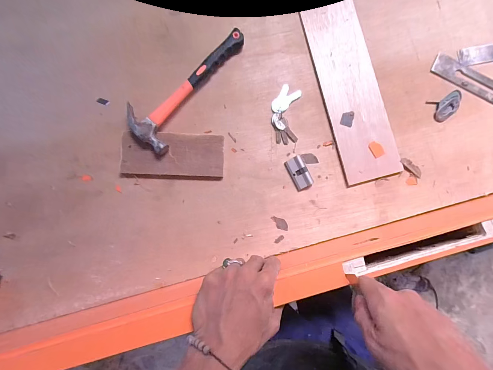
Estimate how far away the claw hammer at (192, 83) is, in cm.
46.1
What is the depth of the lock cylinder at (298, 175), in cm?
47.9
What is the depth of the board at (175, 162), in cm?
46.2
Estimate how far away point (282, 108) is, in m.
0.480
